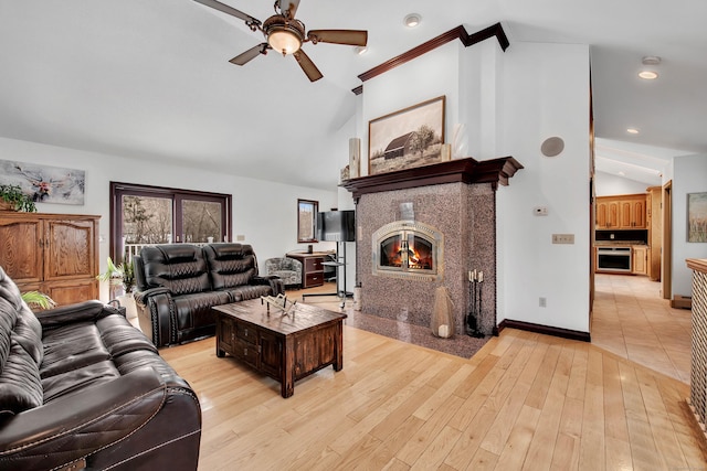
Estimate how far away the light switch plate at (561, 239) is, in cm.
347.7
